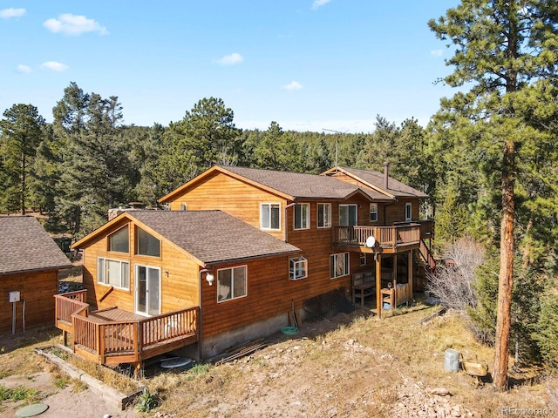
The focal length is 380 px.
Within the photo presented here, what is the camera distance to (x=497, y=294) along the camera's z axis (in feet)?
44.1

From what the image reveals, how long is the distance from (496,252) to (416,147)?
30.8 m

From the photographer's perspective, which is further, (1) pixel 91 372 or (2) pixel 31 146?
(2) pixel 31 146

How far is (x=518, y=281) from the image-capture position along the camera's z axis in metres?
13.1

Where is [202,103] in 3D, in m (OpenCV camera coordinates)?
(-7.82, -10.86, 38.66)

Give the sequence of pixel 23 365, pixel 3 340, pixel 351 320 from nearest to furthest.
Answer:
pixel 23 365
pixel 3 340
pixel 351 320

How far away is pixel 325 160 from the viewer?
64.5 meters

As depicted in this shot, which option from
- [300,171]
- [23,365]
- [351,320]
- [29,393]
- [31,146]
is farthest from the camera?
[300,171]

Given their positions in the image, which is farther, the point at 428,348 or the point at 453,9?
the point at 428,348

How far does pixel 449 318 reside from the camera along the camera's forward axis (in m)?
17.5

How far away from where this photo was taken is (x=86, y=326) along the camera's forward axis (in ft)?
37.1

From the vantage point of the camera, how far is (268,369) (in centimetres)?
1191

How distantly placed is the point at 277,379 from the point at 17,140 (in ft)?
111

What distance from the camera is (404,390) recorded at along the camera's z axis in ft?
33.2

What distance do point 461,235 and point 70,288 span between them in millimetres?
25697

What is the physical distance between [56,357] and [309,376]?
322 inches

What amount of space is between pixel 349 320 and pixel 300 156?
28.8 meters

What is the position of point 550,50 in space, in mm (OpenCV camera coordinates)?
(7050, -4108, 9789)

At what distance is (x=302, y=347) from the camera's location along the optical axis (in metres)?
13.9

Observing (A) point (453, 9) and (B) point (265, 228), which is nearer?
(A) point (453, 9)

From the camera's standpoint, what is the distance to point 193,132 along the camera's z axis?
1490 inches

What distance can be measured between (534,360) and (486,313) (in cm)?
197

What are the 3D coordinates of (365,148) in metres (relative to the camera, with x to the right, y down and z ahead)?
(11.74, -8.20, 51.03)
